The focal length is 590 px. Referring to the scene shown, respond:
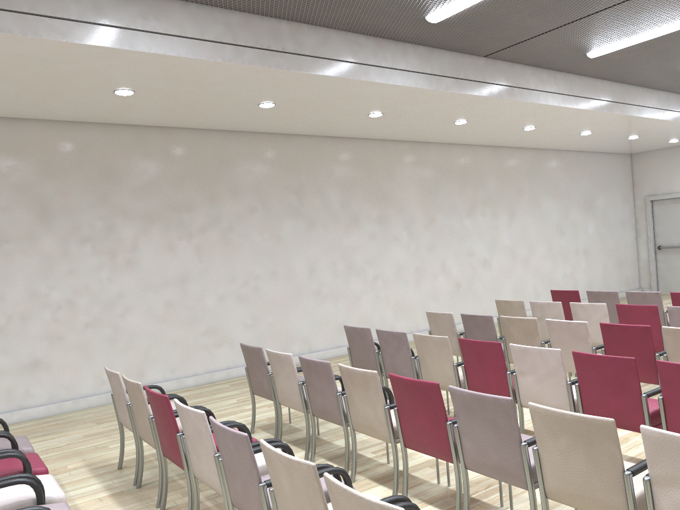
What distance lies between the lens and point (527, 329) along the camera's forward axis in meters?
5.89

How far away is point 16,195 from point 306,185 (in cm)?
400

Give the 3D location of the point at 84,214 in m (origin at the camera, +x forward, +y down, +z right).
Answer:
(7.26, -0.51, -3.16)

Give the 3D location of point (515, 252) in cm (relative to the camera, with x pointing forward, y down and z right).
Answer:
(1202, -7, 359)

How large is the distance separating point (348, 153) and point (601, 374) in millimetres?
6423

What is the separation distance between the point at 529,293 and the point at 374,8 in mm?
8131

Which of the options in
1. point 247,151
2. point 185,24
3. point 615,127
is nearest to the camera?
point 185,24

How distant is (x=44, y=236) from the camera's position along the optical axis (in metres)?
7.00

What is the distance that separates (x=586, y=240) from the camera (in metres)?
13.5

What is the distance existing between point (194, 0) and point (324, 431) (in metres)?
4.10

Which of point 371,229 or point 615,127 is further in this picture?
point 615,127

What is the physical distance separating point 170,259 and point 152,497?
4044 mm

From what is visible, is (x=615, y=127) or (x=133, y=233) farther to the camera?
(x=615, y=127)

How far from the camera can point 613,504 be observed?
105 inches

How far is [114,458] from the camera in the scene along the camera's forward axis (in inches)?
207

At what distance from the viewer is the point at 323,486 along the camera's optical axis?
3059 mm

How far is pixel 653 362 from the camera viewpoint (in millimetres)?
4934

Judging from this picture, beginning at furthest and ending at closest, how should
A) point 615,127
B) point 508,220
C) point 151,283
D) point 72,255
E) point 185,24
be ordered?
point 508,220 > point 615,127 > point 151,283 > point 72,255 > point 185,24

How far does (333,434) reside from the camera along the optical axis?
5.46 metres

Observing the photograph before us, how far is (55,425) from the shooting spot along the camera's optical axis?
648 centimetres

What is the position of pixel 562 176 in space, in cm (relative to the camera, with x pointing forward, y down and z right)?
(1303, -174, 492)

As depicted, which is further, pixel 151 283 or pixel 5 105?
pixel 151 283

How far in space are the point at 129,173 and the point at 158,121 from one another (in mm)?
776
